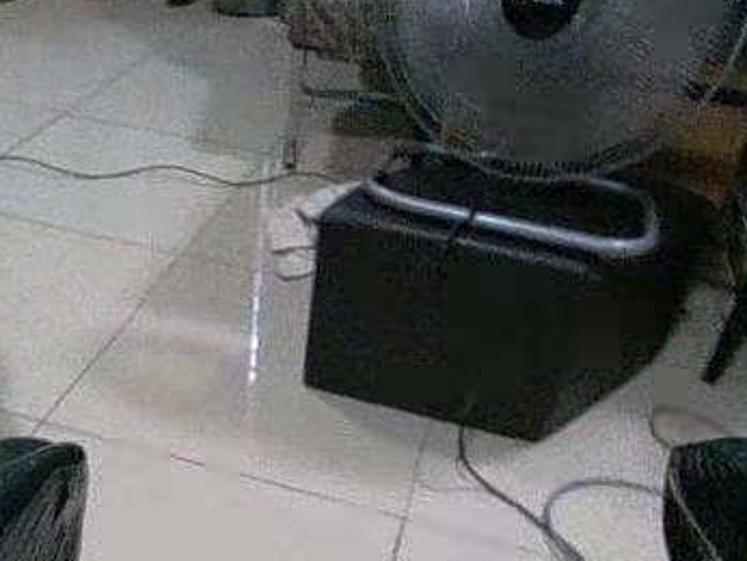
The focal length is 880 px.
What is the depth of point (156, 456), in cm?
122.8
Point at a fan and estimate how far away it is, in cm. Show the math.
Location: (564, 24)
Edge pixels: (385, 57), (728, 74)
Apparent size = √((728 - 385)² + (74 - 57)²) = 343 px
Actual size ≈ 42.0 cm
Depth = focal length × actual size / apparent size = 880 × 42.0 / 343 = 107.8 cm
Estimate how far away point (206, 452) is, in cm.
123.8
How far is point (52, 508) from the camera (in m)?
0.089
